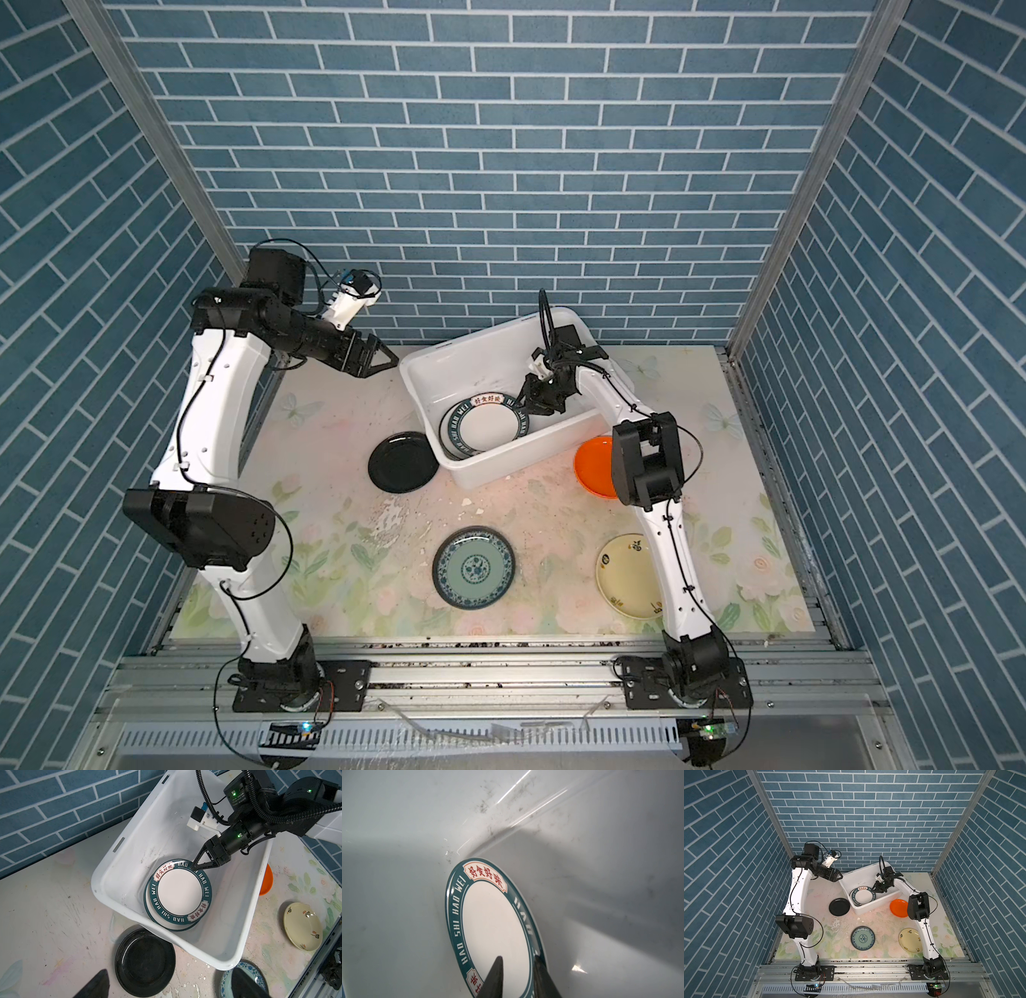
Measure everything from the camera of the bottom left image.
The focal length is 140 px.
### how far is the plastic bin @ (x=129, y=835) away from the gripper tips
The plastic bin @ (x=129, y=835) sits 26.8 centimetres from the gripper's fingertips.

### Compute the lateral displacement of the lettered plate @ (x=178, y=893) from the center of the fingertips.
I need to move sideways to line up with the lettered plate @ (x=178, y=893), and the move is 3.1 centimetres right.

### Along the approach direction, how far must the gripper still advance to reach the lettered plate @ (x=178, y=893)?
Projected onto the approach axis, the distance from the fingertips to the lettered plate @ (x=178, y=893) comes to 31.4 centimetres.

